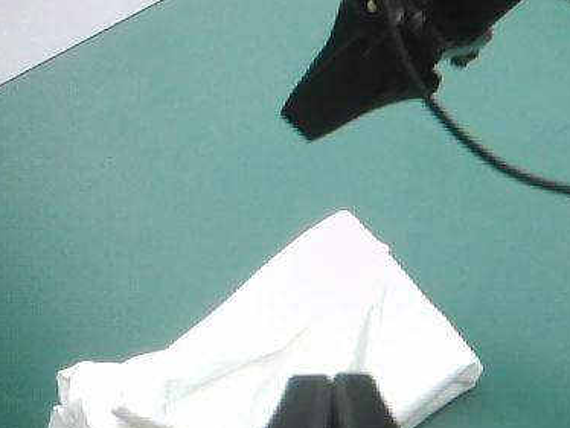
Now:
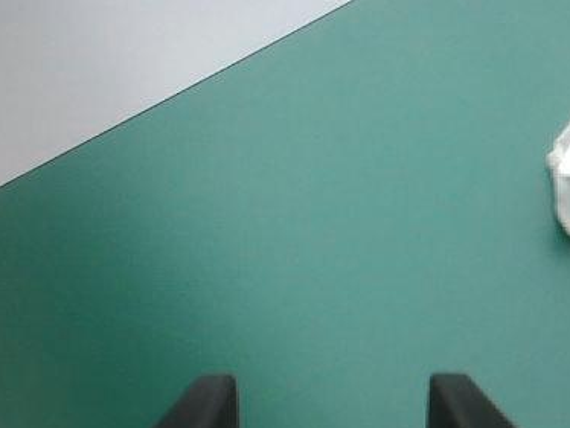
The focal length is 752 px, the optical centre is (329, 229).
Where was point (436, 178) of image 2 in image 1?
[257, 193]
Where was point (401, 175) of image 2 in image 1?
[220, 192]
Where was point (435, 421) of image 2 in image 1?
on the gripper
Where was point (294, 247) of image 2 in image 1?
[106, 276]
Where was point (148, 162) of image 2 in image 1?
out of view
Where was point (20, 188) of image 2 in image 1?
out of view
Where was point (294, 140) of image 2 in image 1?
[102, 157]
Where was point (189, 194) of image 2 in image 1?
out of view
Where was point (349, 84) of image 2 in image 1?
[161, 93]
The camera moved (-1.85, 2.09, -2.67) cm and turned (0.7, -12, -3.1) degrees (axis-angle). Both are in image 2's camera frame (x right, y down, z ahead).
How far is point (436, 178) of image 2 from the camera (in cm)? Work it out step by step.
In image 1: (257, 193)
Lens distortion: small
Corrected for the turn = (257, 193) rotated by (-0.7, 12, 3.1) degrees = (417, 203)
Shift in y = 203 - 178 = 25 px
Pixels from centre = 203 - 229 = -26 px
Depth = (focal length × move down - pixels from centre × move ahead) / shift = (752 × 2.09 - (-26) × (-2.67)) / 25 = (1571.68 - 69.42) / 25 = 1502.26 / 25 = 60.1 cm
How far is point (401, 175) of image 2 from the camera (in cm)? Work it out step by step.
In image 1: (220, 192)
Lens distortion: small
Corrected for the turn = (220, 192) rotated by (-0.7, 12, 3.1) degrees = (380, 200)
Shift in y = 200 - 175 = 25 px
Pixels from centre = 200 - 229 = -29 px
Depth = (focal length × move down - pixels from centre × move ahead) / shift = (752 × 2.09 - (-29) × (-2.67)) / 25 = (1571.68 - 77.43) / 25 = 1494.25 / 25 = 59.8 cm
